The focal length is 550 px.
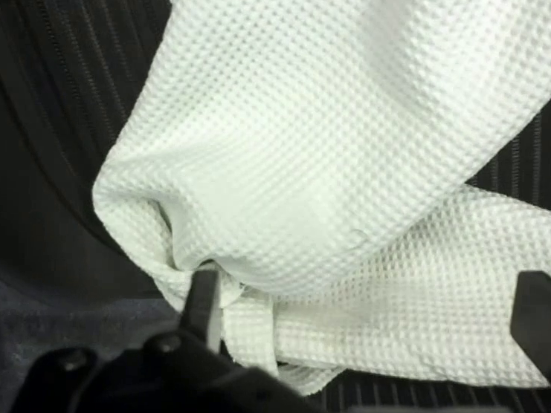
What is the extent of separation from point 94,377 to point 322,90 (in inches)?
7.15

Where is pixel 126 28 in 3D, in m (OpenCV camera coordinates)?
(-0.073, -0.087, 0.267)

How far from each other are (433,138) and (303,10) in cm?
8.1

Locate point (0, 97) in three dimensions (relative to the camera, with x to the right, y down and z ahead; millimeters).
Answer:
(-139, -55, 273)

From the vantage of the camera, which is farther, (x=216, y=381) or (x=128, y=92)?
(x=128, y=92)

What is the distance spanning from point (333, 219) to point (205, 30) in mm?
105

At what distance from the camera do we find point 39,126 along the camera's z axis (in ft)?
0.936

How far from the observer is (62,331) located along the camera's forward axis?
897 millimetres

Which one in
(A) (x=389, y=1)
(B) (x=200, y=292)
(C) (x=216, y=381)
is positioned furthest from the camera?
(A) (x=389, y=1)

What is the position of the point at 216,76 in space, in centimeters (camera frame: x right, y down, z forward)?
(-2.8, -6.2, 25.8)

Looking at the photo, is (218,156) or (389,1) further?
(218,156)

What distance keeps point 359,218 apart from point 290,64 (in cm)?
7.9

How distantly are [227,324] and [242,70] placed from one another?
0.128m

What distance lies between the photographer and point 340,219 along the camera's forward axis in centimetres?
25.8

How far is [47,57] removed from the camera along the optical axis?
0.275 metres

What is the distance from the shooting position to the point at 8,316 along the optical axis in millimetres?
899

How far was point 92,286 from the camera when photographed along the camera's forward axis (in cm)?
32.3

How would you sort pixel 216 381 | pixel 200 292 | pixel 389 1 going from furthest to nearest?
1. pixel 389 1
2. pixel 200 292
3. pixel 216 381

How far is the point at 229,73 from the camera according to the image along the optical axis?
258 millimetres

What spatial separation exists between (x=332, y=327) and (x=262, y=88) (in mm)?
125

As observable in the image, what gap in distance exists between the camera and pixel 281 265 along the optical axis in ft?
0.873

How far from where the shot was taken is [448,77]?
0.231 metres
